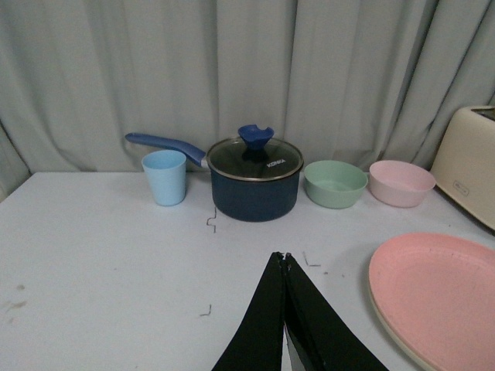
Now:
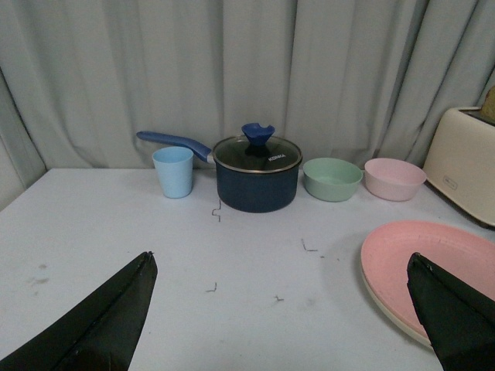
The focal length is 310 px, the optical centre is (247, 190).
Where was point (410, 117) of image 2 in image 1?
[418, 117]
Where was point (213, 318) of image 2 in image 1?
[207, 347]
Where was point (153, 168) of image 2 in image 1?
[143, 172]
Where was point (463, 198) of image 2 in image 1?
[475, 205]
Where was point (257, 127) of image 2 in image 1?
[255, 129]
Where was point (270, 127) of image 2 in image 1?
[268, 129]
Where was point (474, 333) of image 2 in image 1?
on the gripper
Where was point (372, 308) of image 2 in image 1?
[381, 334]
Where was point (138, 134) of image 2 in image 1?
[126, 137]
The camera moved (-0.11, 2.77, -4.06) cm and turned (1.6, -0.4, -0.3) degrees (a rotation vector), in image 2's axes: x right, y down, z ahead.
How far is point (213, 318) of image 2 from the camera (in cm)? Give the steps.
In image 1: (207, 347)
Lens distortion: small
With the camera's turn undone = (207, 347) rotated by (-1.6, 0.4, 0.3) degrees = (208, 358)
Shift in y = 358 - 318 = 40 px
Pixels from centre = 358 - 190 = 168 px
Depth = (focal length * move down - pixels from centre * move ahead) / shift = (310 * 2.77 - 168 * (-4.06)) / 40 = (858.7 - (-682.08)) / 40 = 1540.78 / 40 = 38.5 cm
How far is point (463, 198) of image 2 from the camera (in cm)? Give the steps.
In image 1: (475, 205)
Lens distortion: small
With the camera's turn undone = (475, 205) rotated by (-1.6, 0.4, 0.3) degrees = (479, 215)
Shift in y = 215 - 198 = 17 px
Pixels from centre = 215 - 190 = 25 px
Depth = (focal length * move down - pixels from centre * move ahead) / shift = (310 * 2.77 - 25 * (-4.06)) / 17 = (858.7 - (-101.5)) / 17 = 960.2 / 17 = 56.5 cm
